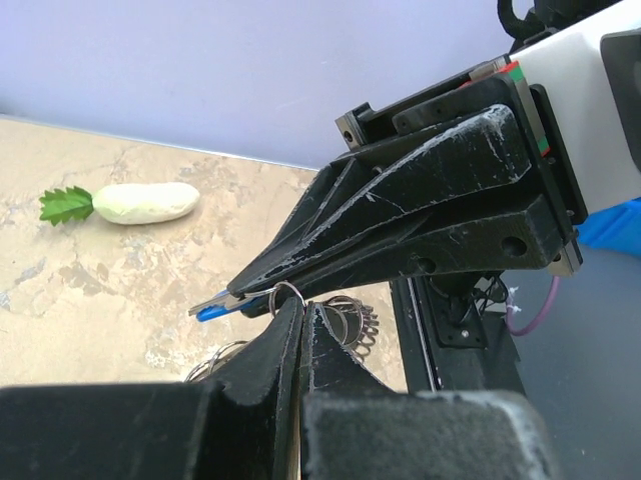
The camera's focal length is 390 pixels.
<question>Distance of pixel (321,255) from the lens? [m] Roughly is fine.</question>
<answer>0.15m</answer>
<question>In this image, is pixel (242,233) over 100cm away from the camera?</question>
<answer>no</answer>
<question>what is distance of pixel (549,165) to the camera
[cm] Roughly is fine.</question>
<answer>13cm</answer>
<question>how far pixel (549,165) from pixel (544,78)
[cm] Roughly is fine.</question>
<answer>3cm</answer>
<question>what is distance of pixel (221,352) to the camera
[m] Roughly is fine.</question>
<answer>0.42m</answer>
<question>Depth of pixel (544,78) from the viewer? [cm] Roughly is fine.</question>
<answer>12cm</answer>
